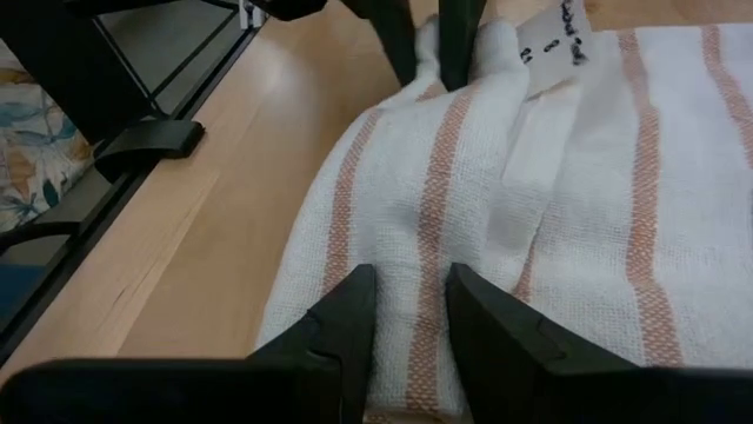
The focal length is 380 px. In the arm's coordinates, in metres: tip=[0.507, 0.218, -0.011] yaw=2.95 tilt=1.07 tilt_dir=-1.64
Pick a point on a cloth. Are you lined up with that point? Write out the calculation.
Cloth: pixel (532, 210)
Spot straight below the gripper: (414, 279)
Gap right in the image ≈ 0.037 m
Gap up in the image ≈ 0.020 m
Image right, in the arm's axes = (cos(yaw), sin(yaw)) = (cos(2.95), sin(2.95)) = (-0.982, 0.190)
Image up, in the arm's axes = (-sin(yaw), cos(yaw)) = (-0.190, -0.982)
Move = gap right × image right + gap up × image up = 0.037 × (-0.982, 0.190) + 0.020 × (-0.190, -0.982) = (-0.040, -0.013) m
Goal = tip + move = (0.507, 0.218) + (-0.040, -0.013) = (0.467, 0.205) m
Distance to move = √((-0.040)² + (-0.013)²) = 0.042 m
Lined up (within 0.02 m)? 0.042 ≥ 0.02, so no
